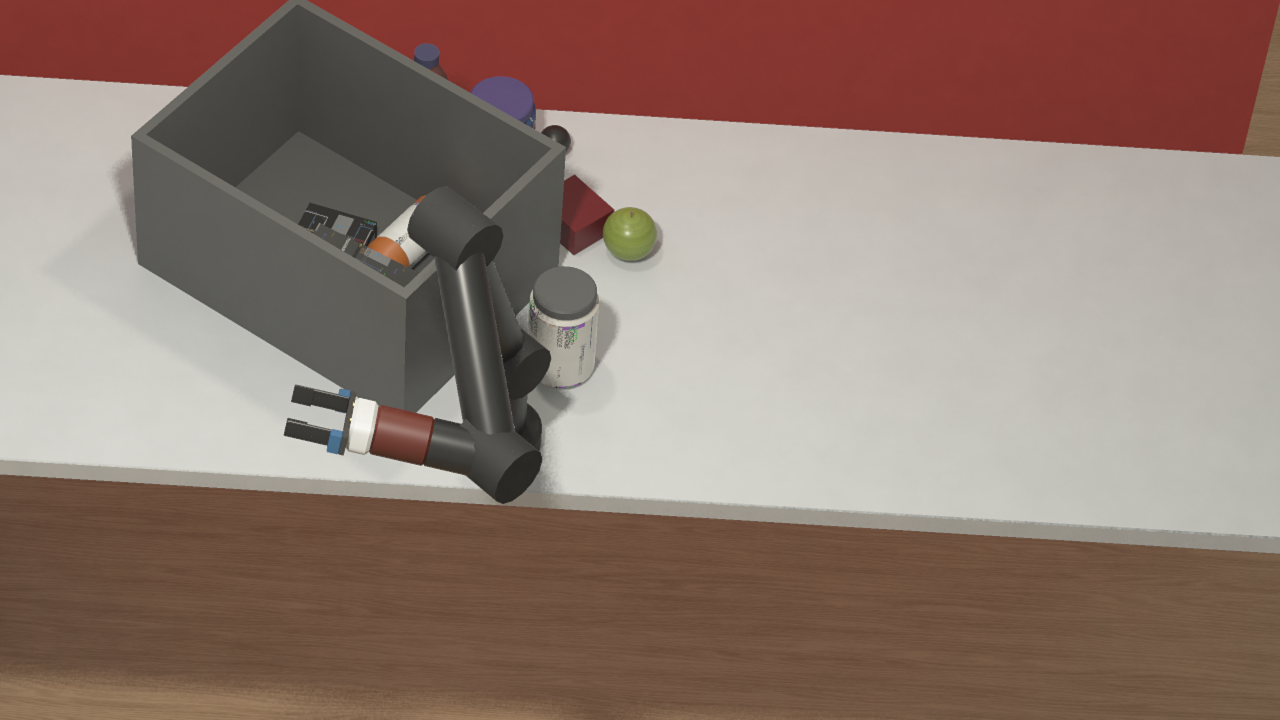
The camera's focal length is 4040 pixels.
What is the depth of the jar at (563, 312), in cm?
490.8
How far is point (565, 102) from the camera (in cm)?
537.8
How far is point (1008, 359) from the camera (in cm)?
479.1
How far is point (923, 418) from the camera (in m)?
4.72
